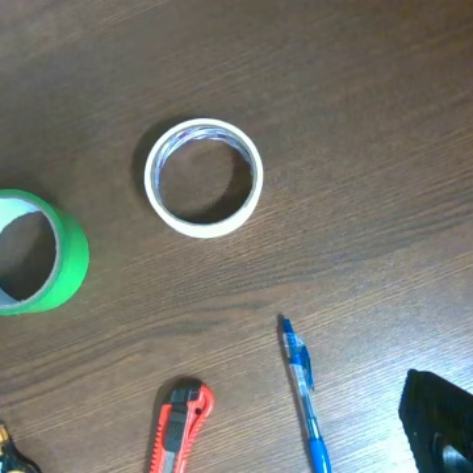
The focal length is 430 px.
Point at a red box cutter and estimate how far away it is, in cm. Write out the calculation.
Location: (189, 401)
Edges: (159, 420), (194, 435)
Apparent size = √((194 − 159)² + (435 − 420)²) = 38 px
True size ≈ 2.8 cm
Depth = focal length × true size / apparent size = 430 × 2.8 / 38 = 31.7 cm
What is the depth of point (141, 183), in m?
0.354
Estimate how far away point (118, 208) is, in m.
0.352
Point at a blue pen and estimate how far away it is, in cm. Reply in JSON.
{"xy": [294, 347], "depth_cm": 32.0}
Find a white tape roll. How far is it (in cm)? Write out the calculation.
Location: (201, 129)
Edges: (203, 118), (203, 237)
Apparent size = 237 − 118 = 119 px
True size ≈ 9.2 cm
Depth = focal length × true size / apparent size = 430 × 9.2 / 119 = 33.2 cm
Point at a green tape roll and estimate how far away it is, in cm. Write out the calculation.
Location: (0, 205)
Edges: (17, 191), (17, 313)
Apparent size = 313 − 191 = 122 px
True size ≈ 8.7 cm
Depth = focal length × true size / apparent size = 430 × 8.7 / 122 = 30.7 cm
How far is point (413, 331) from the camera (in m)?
0.323
